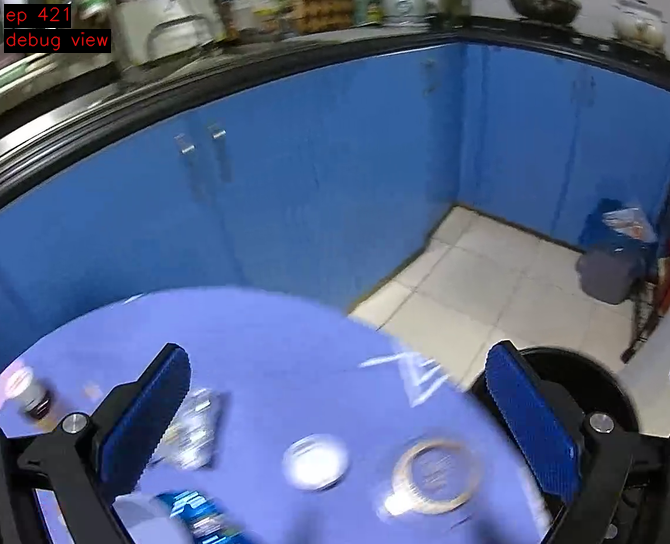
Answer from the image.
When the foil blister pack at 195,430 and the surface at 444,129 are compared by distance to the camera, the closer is the foil blister pack at 195,430.
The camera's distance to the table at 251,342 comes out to 13.0 in.
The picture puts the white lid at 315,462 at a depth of 9.1 in.
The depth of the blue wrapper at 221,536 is 6.9 in.
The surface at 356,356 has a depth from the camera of 12.2 in.
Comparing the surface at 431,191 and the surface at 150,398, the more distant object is the surface at 431,191.
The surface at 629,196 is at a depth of 37.3 in.
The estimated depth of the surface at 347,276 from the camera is 40.4 in.
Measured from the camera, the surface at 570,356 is 13.6 in away.
